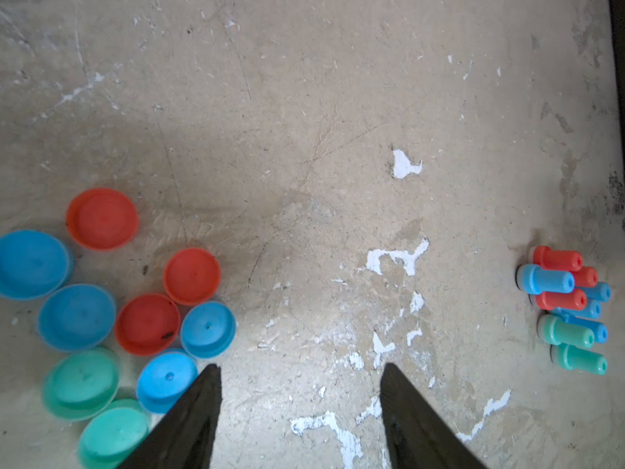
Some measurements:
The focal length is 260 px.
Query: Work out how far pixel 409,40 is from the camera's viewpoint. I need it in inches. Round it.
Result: The depth is 8 in.
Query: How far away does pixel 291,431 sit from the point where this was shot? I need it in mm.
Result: Approximately 155 mm.
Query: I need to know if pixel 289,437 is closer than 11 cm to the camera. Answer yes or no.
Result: No
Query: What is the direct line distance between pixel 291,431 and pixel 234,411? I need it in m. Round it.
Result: About 0.04 m, straight-line.
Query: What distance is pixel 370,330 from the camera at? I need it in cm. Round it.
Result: 18 cm or so.
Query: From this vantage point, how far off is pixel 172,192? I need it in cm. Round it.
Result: The camera is 13 cm from pixel 172,192.
